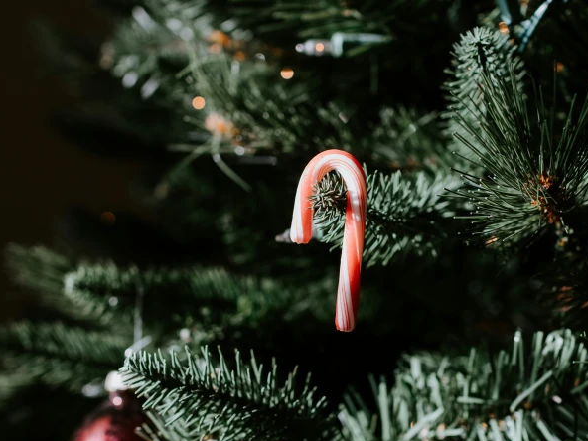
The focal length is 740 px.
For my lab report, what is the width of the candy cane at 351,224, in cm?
Probably around 2.4cm.

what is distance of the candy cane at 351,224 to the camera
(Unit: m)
Depth: 0.247m.

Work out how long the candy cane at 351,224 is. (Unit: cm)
I'd put the candy cane at 351,224 at 6.1cm.

